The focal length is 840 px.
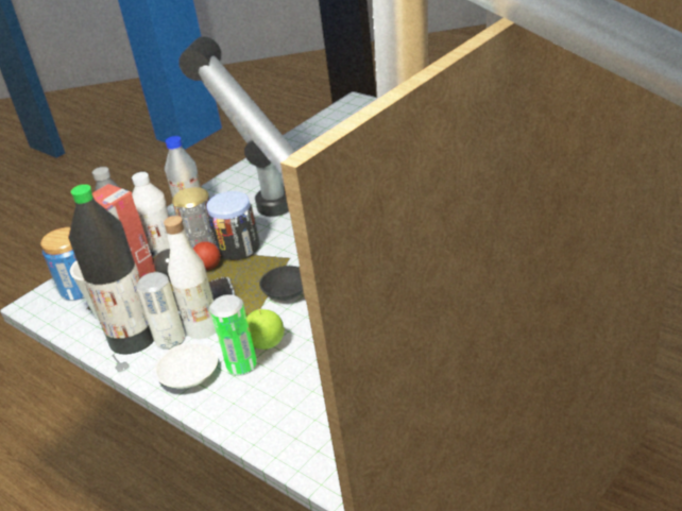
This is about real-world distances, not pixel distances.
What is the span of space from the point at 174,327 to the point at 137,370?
0.095 m

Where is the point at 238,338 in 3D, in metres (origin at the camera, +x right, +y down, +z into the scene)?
(-0.165, 0.133, 1.350)

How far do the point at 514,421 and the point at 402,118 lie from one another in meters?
0.726

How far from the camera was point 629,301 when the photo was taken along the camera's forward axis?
174.1 cm

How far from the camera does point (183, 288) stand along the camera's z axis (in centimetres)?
141.9

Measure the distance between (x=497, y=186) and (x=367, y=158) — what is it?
30.7 centimetres

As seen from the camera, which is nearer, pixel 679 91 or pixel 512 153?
pixel 679 91

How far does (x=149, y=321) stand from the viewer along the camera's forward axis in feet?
4.739

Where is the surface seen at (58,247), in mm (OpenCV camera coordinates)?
(-520, -15, 1559)

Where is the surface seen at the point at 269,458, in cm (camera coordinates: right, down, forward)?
(-10.7, 30.1, 123.9)

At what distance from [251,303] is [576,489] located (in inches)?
34.59

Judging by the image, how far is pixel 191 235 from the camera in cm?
169.4

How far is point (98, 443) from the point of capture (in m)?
2.427

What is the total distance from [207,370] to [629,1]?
35.03 inches

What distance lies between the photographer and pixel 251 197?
6.141 ft

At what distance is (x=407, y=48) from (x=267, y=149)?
55.3 cm

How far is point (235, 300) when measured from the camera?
4.411 ft

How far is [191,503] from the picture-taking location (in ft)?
7.243

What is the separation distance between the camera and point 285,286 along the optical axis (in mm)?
1577
